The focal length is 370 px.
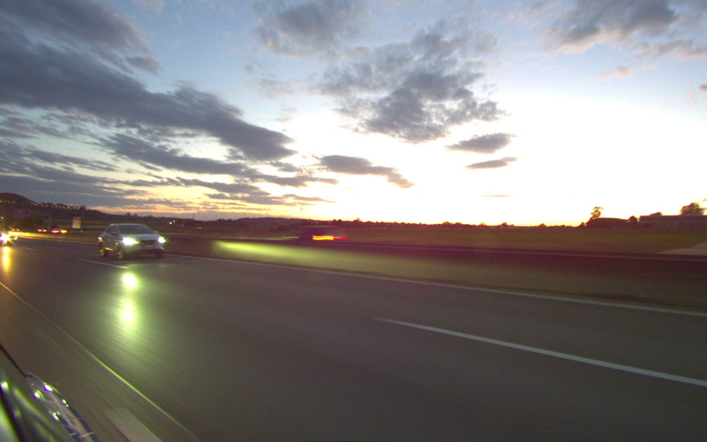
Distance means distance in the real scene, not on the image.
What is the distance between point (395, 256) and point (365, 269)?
3.65 feet

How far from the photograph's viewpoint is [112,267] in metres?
13.9

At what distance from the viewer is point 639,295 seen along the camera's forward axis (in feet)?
22.6

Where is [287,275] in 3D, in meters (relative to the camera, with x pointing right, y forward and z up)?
(-1.81, 10.98, -1.61)

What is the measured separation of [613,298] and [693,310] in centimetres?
114

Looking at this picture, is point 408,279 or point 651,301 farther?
point 408,279

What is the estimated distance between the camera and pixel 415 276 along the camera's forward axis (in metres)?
10.1

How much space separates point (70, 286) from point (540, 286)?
11.4 metres

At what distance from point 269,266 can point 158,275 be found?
375cm

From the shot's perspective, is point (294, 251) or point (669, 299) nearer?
point (669, 299)

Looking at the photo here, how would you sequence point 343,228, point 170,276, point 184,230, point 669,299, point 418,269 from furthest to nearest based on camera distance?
point 184,230 → point 343,228 → point 170,276 → point 418,269 → point 669,299

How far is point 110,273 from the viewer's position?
1214 cm

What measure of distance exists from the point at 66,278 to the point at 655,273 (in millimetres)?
14666

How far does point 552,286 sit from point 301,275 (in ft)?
21.6

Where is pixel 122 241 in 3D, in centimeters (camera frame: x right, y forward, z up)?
(-1143, 1859, -106)

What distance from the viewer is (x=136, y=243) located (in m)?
19.0

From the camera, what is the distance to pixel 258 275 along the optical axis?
11066 mm

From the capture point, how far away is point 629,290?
7.02 meters

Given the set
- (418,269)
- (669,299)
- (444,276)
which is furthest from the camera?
(418,269)

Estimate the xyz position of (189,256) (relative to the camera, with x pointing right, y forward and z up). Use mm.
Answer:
(-8100, 18793, -1811)

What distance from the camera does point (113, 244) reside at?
18.3 meters

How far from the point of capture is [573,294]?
750cm

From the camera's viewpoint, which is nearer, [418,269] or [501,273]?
[501,273]
